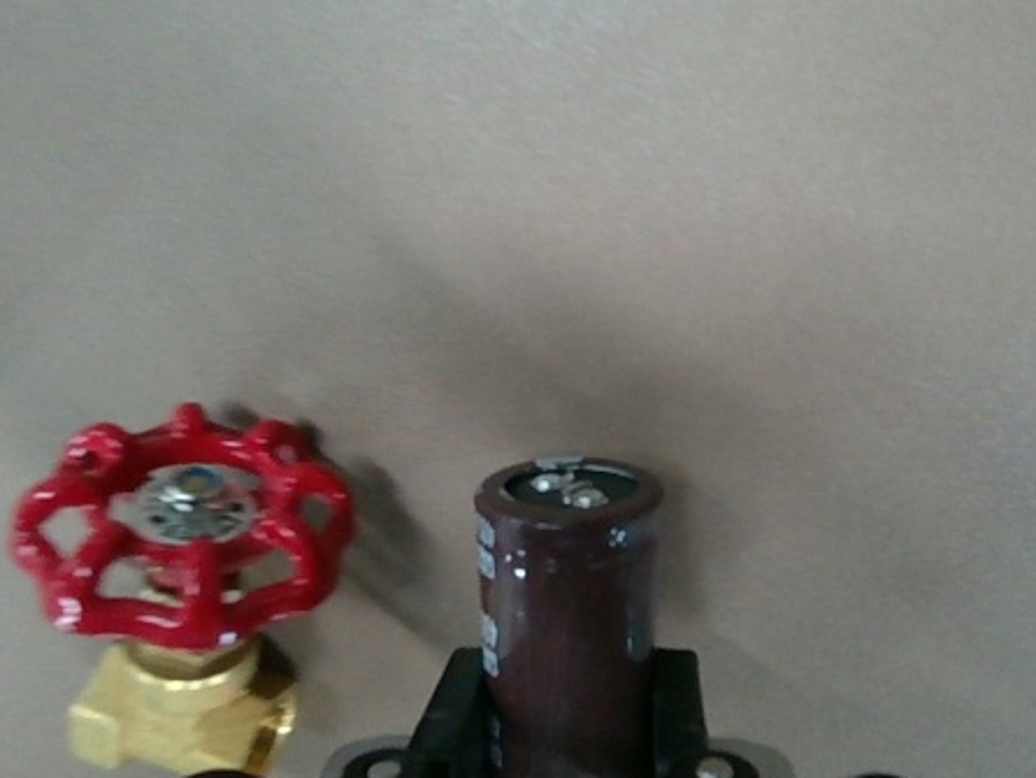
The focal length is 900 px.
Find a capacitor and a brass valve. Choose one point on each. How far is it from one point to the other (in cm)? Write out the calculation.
Capacitor: pixel (563, 665), depth: about 13.7 cm
Brass valve: pixel (177, 588), depth: about 14.0 cm
Gap in the image plane: about 6.1 cm
Depth gap = 14.0 - 13.7 = 0.3 cm
Distance = sqrt(gap in the image plane^2 + depth gap^2) = sqrt(6.1^2 + 0.3^2) = 6.1 cm
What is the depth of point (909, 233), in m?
0.15
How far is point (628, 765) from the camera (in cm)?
14.4
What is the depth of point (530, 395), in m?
0.17
